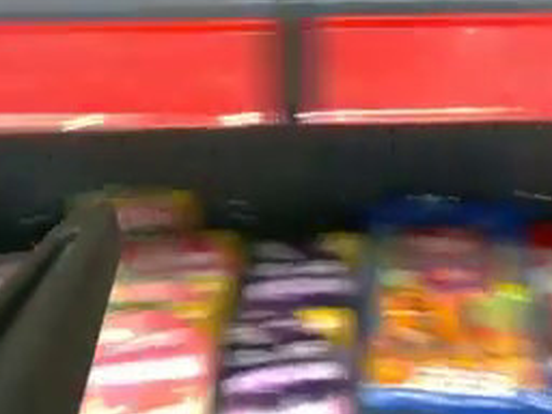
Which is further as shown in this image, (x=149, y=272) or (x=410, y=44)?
(x=149, y=272)

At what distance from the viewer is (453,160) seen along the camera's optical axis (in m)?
0.71

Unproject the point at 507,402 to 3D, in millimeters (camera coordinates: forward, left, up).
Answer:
(563, -195, -164)

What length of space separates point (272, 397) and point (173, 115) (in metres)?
0.37

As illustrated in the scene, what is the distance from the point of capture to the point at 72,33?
0.28 m

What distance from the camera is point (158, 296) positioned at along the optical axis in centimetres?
66.0

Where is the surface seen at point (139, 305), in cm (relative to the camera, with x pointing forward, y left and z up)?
(65.2, 12.2, -9.1)

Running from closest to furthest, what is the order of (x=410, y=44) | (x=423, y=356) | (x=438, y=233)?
(x=410, y=44) → (x=423, y=356) → (x=438, y=233)

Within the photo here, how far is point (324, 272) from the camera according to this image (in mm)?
685

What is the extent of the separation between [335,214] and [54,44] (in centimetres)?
49.3

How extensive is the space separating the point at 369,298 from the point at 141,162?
27.1cm

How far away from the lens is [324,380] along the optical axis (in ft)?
1.98

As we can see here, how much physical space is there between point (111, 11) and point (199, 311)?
15.67 inches

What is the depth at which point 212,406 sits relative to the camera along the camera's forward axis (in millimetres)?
602

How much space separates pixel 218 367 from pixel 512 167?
0.35 m

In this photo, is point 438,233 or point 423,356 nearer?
point 423,356

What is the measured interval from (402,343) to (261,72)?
386mm

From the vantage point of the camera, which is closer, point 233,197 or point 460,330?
point 460,330

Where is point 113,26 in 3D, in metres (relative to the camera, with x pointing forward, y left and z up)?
(0.280, 0.060, 0.067)

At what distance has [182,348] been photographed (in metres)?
0.62

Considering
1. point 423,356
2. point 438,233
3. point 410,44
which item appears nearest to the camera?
point 410,44

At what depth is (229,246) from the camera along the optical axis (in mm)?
725

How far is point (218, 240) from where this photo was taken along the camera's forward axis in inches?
28.71
